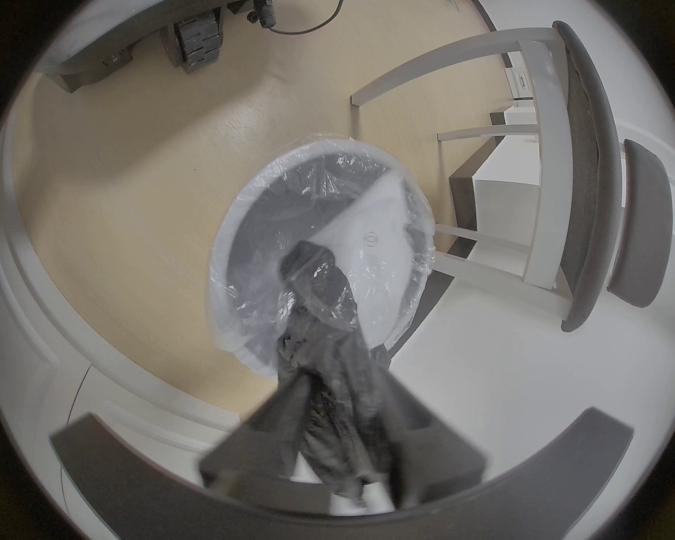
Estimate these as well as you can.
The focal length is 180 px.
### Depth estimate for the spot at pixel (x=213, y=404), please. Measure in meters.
0.36m

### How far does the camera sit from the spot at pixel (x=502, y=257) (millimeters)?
555mm

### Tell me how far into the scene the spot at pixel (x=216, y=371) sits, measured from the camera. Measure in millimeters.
344mm

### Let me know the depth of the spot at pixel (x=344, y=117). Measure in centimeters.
33cm

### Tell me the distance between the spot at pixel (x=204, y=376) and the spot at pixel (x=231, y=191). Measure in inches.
16in

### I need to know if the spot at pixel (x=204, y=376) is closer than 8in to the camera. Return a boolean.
false

